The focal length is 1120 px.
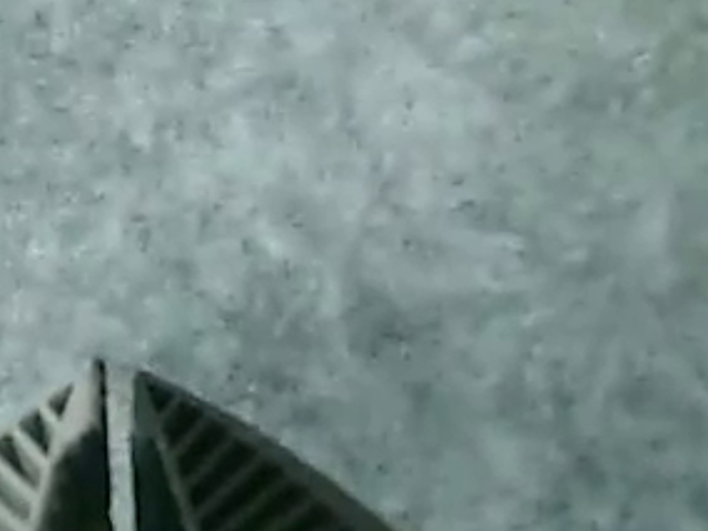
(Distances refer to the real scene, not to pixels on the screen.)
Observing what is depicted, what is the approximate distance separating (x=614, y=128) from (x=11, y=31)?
8.2 cm

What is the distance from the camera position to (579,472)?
5.71 inches

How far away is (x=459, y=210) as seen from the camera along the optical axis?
14.8cm

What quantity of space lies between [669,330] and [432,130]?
39 mm

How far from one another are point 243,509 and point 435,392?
0.047 meters

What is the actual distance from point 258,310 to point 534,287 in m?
0.036

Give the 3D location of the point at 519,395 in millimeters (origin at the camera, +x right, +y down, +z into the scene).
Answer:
(21, 17, 146)

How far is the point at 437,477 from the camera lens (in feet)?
0.475

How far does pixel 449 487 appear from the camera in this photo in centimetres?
14.5

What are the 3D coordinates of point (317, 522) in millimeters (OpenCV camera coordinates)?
(-3, 23, 101)

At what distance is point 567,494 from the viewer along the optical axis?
0.145 meters

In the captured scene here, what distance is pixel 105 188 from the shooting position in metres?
0.150

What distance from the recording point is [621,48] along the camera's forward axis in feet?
0.496

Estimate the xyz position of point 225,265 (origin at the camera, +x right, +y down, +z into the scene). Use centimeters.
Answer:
(-1.7, 0.0, 14.8)

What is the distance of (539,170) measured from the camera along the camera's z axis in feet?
0.489

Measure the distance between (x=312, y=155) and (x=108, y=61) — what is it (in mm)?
31

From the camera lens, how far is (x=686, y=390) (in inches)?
5.75
